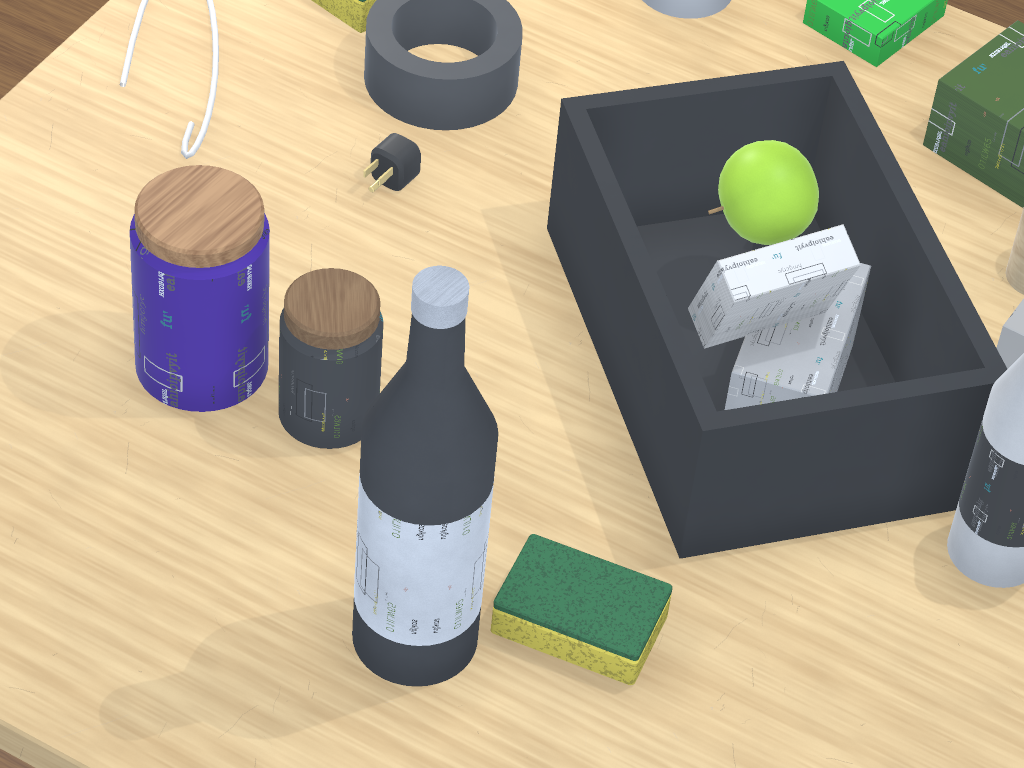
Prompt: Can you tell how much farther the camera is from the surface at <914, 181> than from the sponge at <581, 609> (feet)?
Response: 1.1 feet

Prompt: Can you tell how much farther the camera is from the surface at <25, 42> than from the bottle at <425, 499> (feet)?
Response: 5.6 feet

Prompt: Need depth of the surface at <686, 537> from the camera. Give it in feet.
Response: 5.7 feet

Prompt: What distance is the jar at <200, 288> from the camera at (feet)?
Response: 5.6 feet

